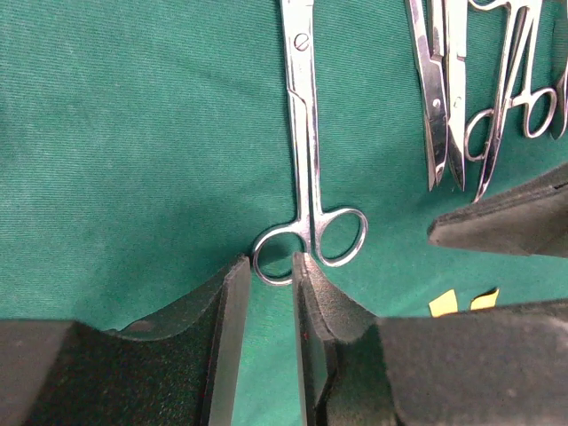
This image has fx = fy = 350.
| side offset from the gripper to the scissors @ (311, 221) (inches; positive means left) | -0.7 |
| the scissors @ (311, 221) ahead of fingertips along the approach axis (inches) | 0.6 |
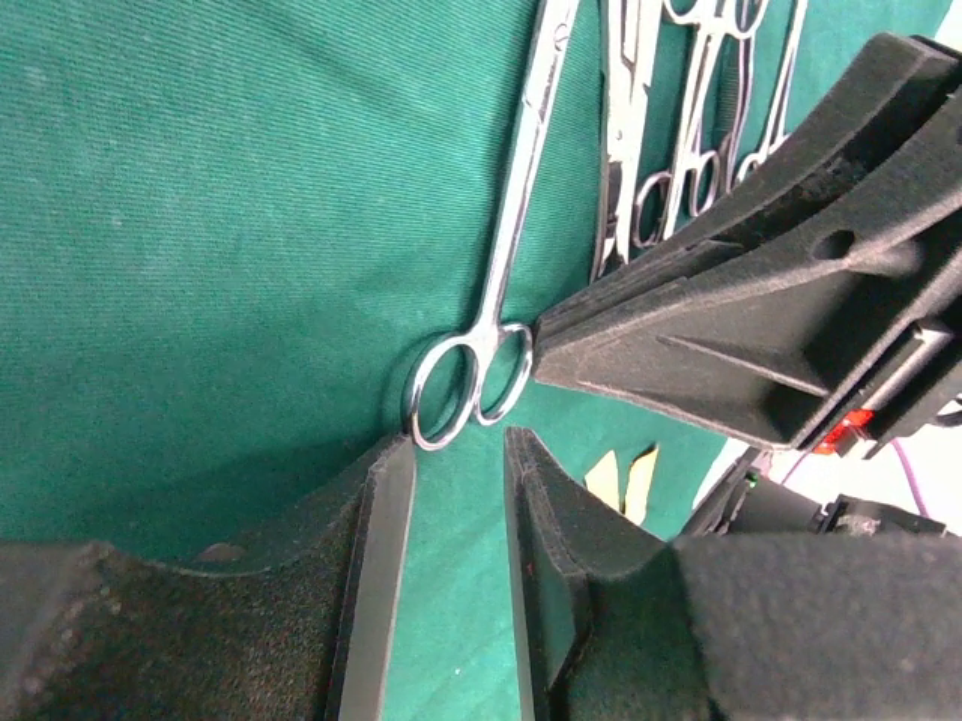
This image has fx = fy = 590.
| side offset from the gripper to the thin silver instrument @ (633, 53) (inches; count left as positive) | -1.9 |
| the thin silver instrument @ (633, 53) ahead of fingertips along the approach axis (inches) | 3.3 |
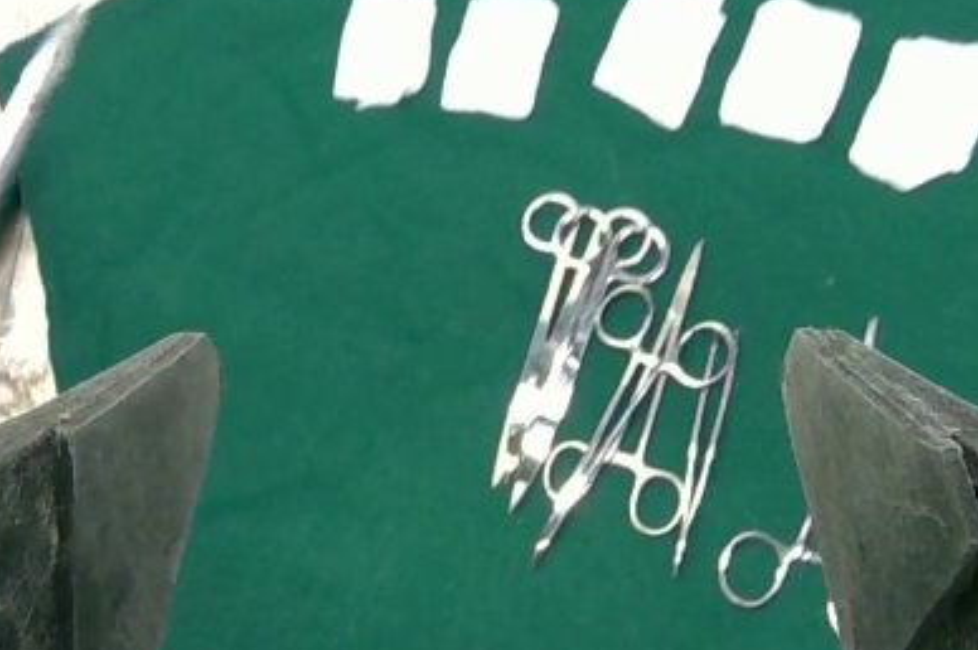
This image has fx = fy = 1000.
| side offset from the gripper to the scissors @ (654, 364) (inches; use signs: + is left) | -2.2 |
| the scissors @ (654, 364) ahead of fingertips along the approach axis (inches) | 5.6 |
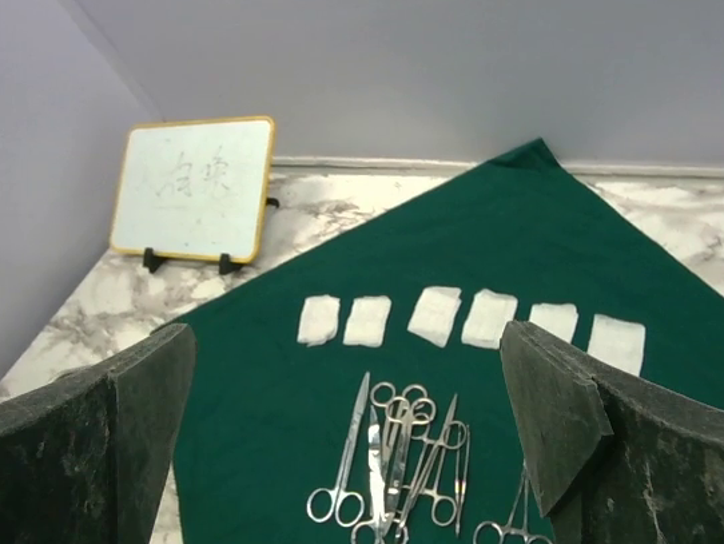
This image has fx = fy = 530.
| side offset from the gripper to the scissors @ (509, 529) (inches; positive means left) | -4.9 |
| the scissors @ (509, 529) ahead of fingertips along the approach axis (inches) | 1.1 |
